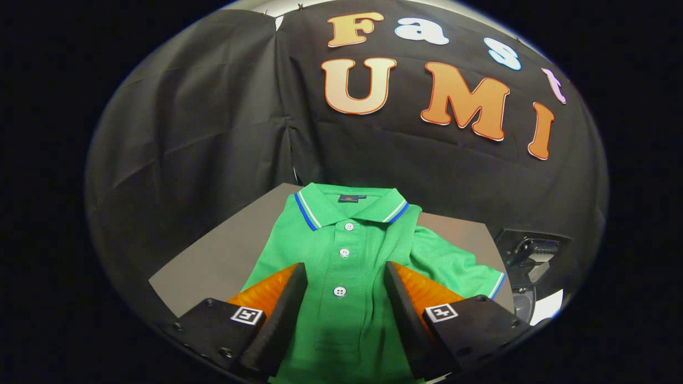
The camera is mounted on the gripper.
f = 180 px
depth of the surface at (458, 154)
A. 25.1 inches
B. 51.5 inches
C. 105.9 inches
D. 217.6 inches
Answer: A. 25.1 inches
Is it more than 60 inches from the camera to the surface at (327, 137)?
A. No
B. Yes
Answer: A. No
Depth reading at the surface at (260, 106)?
A. 7.5 inches
B. 3.8 inches
C. 28.5 inches
D. 14.6 inches
Answer: C. 28.5 inches
If I'm looking through this camera, how far away is the surface at (338, 173)?
A. 19.3 inches
B. 37.4 inches
Answer: B. 37.4 inches
What is the depth value of the surface at (190, 204)?
A. 22.1 inches
B. 13.5 inches
C. 8.2 inches
D. 36.2 inches
Answer: A. 22.1 inches
How far off is the surface at (298, 143) from whoever took this picture?
A. 67.7 inches
B. 20.7 inches
C. 11.4 inches
D. 37.4 inches
Answer: D. 37.4 inches
please estimate depth for the surface at (472, 212)
A. 28.0 inches
B. 14.6 inches
C. 53.8 inches
Answer: A. 28.0 inches
Measure the surface at (458, 154) to the surface at (260, 106), straight line.
A. 36.7 inches
B. 75.5 inches
Answer: A. 36.7 inches
